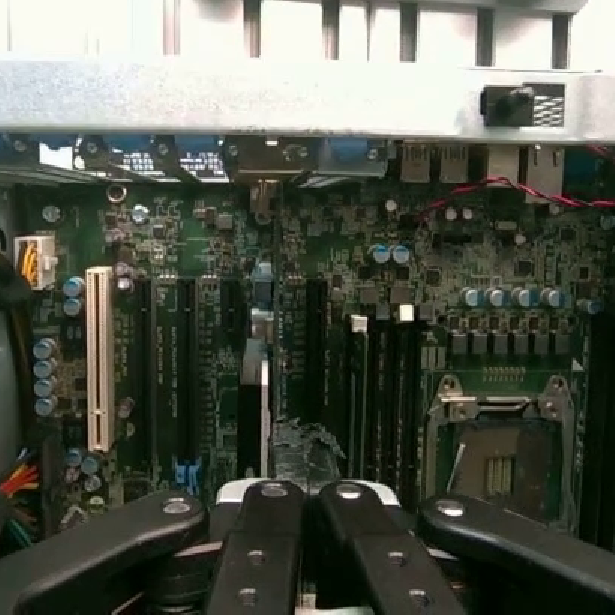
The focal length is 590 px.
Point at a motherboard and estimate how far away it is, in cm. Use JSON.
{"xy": [386, 329], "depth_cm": 28.2}
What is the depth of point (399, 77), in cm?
13.2
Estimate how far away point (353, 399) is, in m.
0.28
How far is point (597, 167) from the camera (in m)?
0.28
